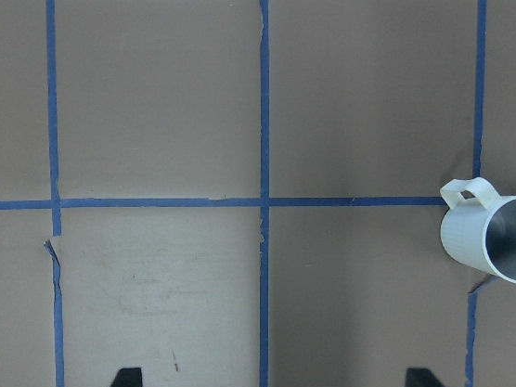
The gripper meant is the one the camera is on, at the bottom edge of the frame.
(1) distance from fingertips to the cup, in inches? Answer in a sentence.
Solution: Distance is 12.9 inches.
